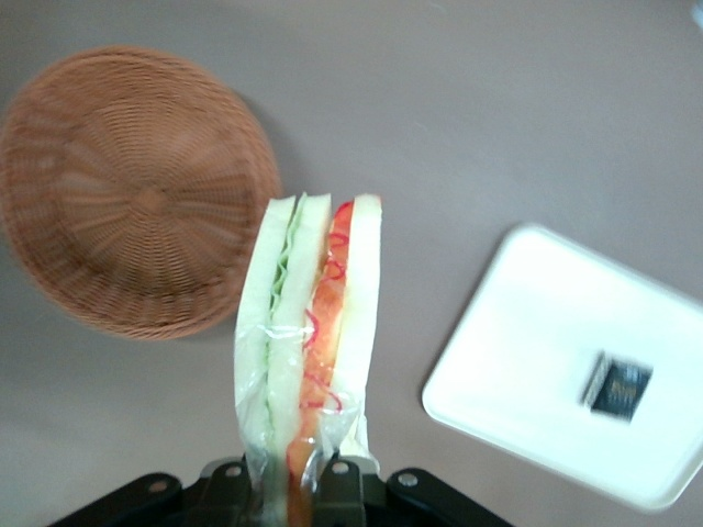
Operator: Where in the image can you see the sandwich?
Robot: (312, 329)
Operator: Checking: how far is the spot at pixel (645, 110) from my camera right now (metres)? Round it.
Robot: Approximately 0.47 m.
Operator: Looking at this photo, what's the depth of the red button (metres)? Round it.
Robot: There isn't a red button in this view.
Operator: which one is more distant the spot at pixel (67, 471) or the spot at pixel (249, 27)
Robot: The spot at pixel (67, 471).
